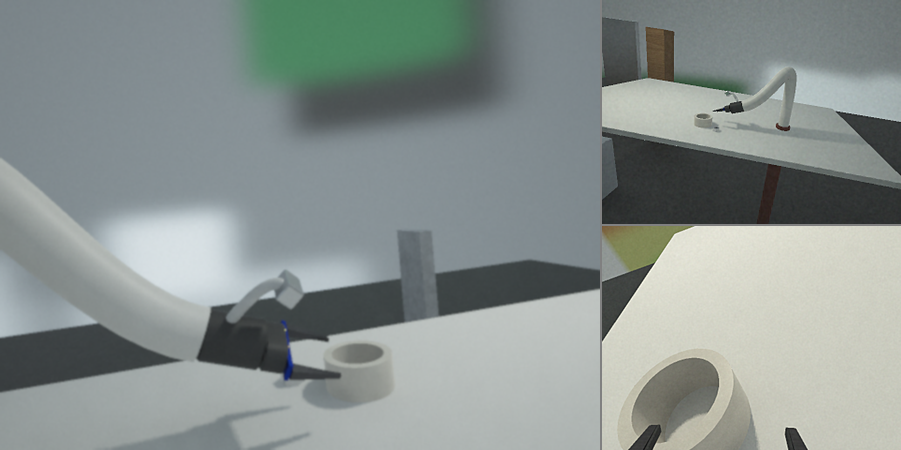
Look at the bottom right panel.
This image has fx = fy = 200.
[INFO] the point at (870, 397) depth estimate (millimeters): 163
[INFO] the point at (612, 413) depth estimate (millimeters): 224
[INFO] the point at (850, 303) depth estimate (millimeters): 251
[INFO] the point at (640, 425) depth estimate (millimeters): 157
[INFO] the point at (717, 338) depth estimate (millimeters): 273
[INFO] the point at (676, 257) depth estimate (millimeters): 625
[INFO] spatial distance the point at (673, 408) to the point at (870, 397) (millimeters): 185
